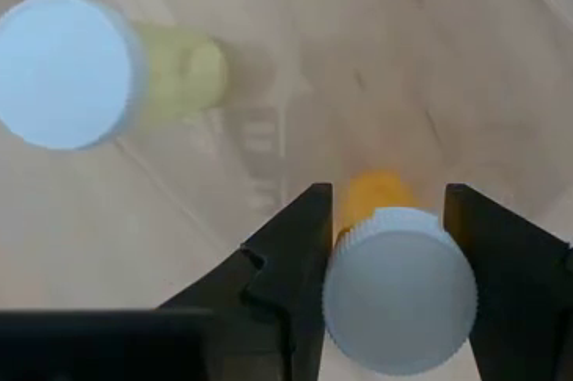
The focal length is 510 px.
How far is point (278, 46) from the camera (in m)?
0.151
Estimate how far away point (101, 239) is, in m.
0.156
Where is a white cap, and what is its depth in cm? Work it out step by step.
Pixel: (396, 290)
Edge pixels: (350, 232), (445, 359)
Size in pixels = √((445 − 350)² + (359 − 232)²) = 159 px
Real size ≈ 2.6 cm
Distance from the camera = focal length × real size ÷ size in pixels = 510 × 2.6 ÷ 159 = 8.3 cm
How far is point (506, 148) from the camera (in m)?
0.150
